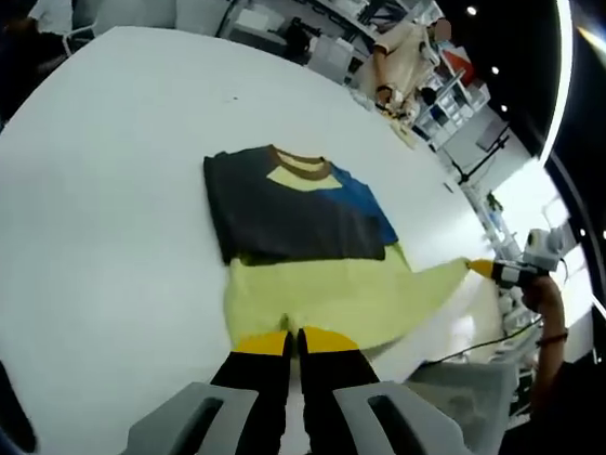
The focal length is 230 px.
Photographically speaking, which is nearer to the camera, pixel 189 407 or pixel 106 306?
pixel 189 407

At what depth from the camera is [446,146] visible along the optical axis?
4103 mm

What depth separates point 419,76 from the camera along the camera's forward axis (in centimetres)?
117.5

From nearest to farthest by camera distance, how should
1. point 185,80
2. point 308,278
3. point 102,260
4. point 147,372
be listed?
point 147,372
point 102,260
point 308,278
point 185,80

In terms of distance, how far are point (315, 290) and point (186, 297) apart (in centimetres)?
14.9

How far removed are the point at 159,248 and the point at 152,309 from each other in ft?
0.204

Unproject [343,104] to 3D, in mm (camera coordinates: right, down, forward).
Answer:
(169, -500, 834)

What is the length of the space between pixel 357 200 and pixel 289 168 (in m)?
0.148

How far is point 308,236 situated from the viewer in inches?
11.97

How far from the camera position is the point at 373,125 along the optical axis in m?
0.909

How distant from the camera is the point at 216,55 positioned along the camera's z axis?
530mm

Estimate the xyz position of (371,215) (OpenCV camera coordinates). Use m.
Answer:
(0.132, -0.024, 0.427)

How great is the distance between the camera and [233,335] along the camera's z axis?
0.628ft

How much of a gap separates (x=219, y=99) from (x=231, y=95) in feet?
0.136

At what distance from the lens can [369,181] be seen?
525 mm

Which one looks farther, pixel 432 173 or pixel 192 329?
pixel 432 173

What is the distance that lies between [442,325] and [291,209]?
39.2 centimetres

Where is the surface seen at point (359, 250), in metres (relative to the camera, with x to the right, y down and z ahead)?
(0.090, 0.037, 0.354)

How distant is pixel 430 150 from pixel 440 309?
1651 millimetres

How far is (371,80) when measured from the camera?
123.1cm

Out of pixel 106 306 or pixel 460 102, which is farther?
pixel 460 102

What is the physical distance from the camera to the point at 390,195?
550mm

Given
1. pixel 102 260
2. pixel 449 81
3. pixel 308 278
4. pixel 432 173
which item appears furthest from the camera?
pixel 449 81
